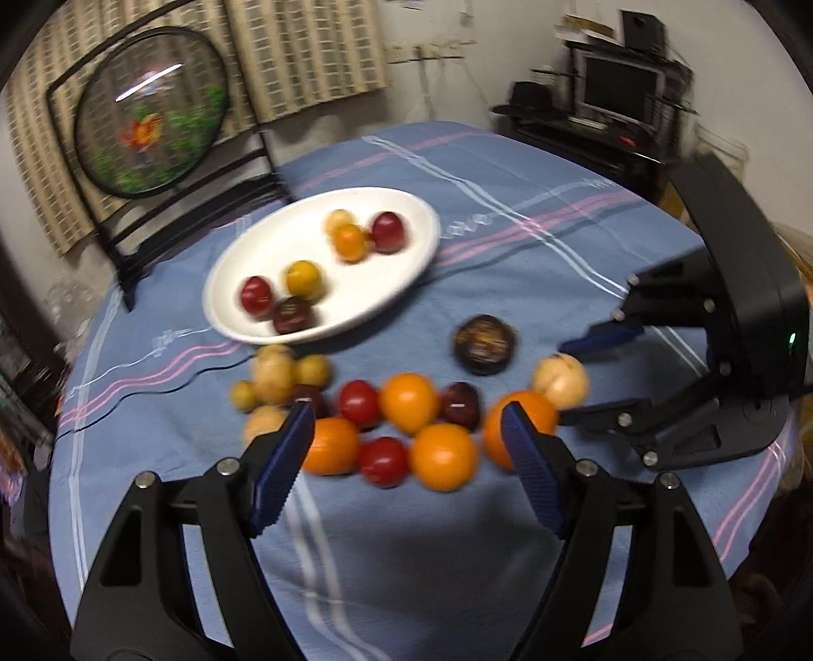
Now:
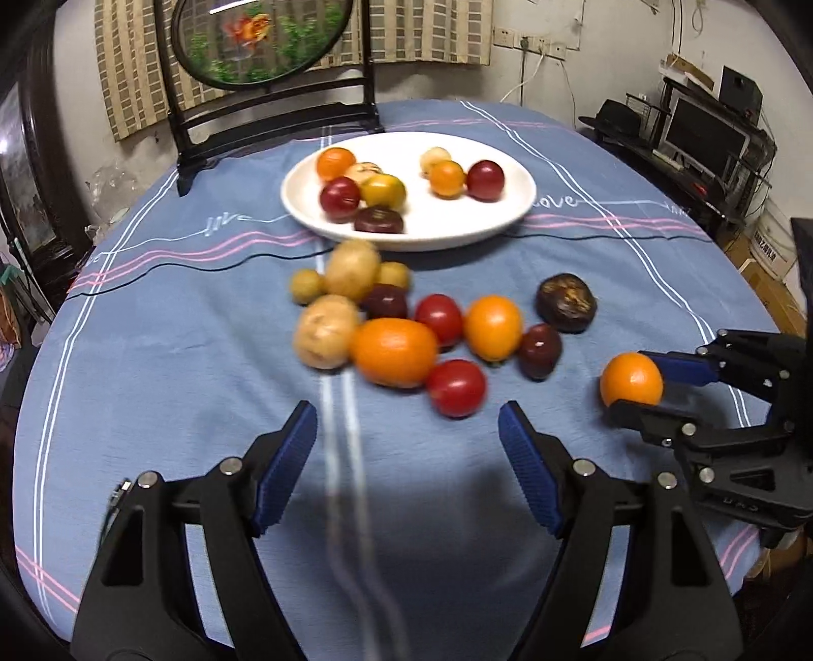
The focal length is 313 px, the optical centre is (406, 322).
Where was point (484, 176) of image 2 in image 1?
[384, 229]
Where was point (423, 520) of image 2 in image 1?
[385, 581]
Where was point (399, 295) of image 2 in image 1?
[316, 393]
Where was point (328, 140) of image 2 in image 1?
[246, 221]
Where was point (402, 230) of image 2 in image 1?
[311, 322]
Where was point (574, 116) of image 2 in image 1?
[485, 109]
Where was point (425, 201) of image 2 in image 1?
[335, 272]
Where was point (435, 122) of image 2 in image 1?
[340, 171]
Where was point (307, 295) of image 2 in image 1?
[246, 406]
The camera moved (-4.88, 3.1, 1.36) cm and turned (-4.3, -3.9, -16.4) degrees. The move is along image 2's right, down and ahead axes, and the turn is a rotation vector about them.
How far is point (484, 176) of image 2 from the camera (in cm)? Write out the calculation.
Match in image 1: (384, 229)
Lens distortion: too large to triangulate
Depth by eye ≈ 27.3 cm
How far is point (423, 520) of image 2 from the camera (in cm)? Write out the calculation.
Match in image 1: (385, 581)
Lens distortion: too large to triangulate
Depth by eye ≈ 12.5 cm
